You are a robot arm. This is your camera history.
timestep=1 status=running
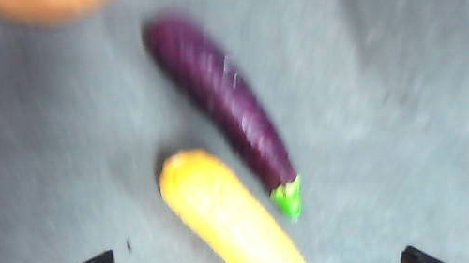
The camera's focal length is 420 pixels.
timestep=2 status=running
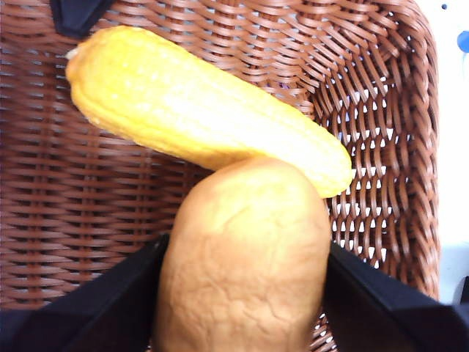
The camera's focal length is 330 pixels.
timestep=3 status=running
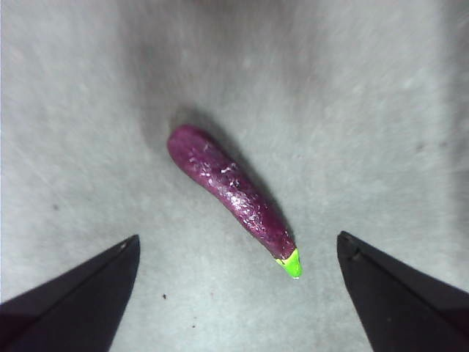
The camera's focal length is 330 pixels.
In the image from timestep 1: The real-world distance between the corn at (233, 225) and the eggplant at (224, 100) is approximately 8 cm.
